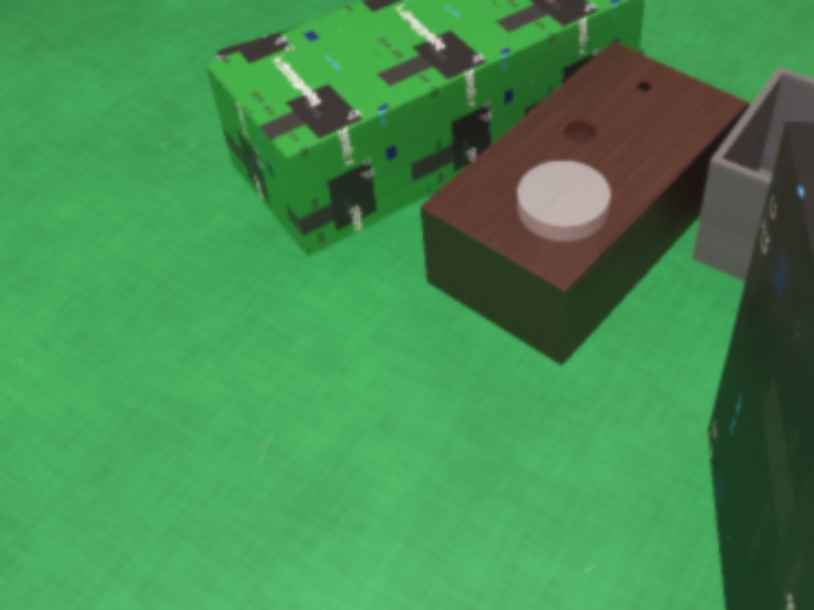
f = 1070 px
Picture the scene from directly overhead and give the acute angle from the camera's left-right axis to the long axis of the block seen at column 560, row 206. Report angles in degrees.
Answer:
roughly 48 degrees
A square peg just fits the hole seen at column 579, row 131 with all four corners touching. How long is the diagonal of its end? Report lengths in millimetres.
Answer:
roughly 12 mm
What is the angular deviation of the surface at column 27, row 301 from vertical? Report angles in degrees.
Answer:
roughly 90 degrees
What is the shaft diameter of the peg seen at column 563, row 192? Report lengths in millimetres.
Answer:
roughly 31 mm
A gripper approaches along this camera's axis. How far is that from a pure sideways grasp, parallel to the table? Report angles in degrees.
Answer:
roughly 51 degrees
